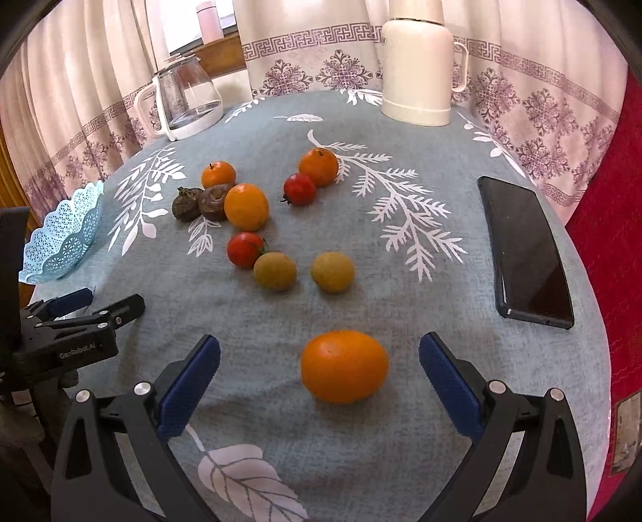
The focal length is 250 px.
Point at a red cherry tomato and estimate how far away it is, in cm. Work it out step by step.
Pixel: (246, 247)
Edge pixels: (233, 263), (256, 234)
Size in the image = √((256 − 233)² + (263 − 234)²) = 37 px
True size ≈ 2.7 cm
Distance = focal length × true size ÷ size in the image = 250 × 2.7 ÷ 37 = 18.2 cm
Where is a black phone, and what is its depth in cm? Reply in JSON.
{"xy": [511, 218], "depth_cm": 17.0}
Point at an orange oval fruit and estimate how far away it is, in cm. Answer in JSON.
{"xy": [344, 365], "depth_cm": 9.9}
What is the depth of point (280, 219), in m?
0.209
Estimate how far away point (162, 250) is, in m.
0.208
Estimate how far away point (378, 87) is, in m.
0.478
